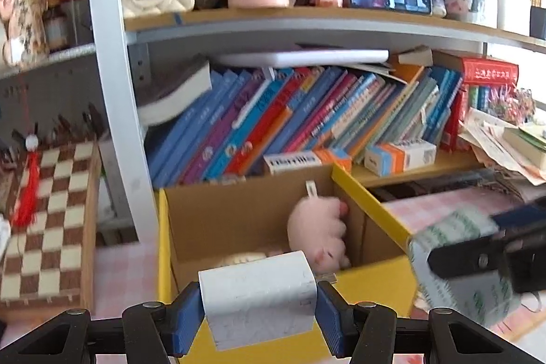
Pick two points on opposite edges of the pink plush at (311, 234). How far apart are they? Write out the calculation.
True size: about 7.3 cm
Edge pixels: (288, 236), (345, 233)
Size in the image = sqrt((345 - 288)^2 + (236 - 233)^2) = 57 px
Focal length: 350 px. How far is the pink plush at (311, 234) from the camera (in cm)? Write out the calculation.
Depth = focal length * true size / size in the image = 350 * 7.3 / 57 = 44.8 cm
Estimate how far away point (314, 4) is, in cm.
49.2
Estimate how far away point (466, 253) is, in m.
0.14
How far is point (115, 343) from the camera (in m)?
0.09
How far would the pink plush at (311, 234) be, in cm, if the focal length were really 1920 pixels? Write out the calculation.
Depth = focal length * true size / size in the image = 1920 * 7.3 / 57 = 245.9 cm
